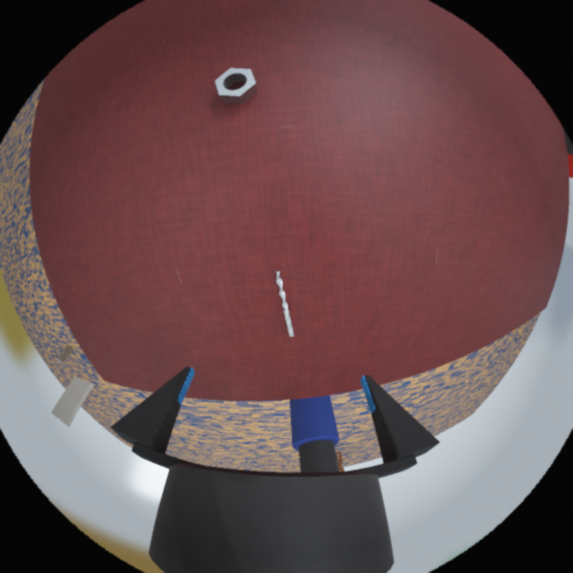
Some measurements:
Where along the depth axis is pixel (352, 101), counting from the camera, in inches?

3.8 inches

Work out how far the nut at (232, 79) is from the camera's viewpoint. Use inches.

3.2 inches

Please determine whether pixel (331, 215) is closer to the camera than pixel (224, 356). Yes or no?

yes

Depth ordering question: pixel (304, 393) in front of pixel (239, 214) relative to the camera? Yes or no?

no

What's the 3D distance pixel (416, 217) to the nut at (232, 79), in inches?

7.2 inches

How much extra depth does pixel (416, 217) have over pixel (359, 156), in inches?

0.8 inches

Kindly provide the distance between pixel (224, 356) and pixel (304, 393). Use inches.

4.5 inches

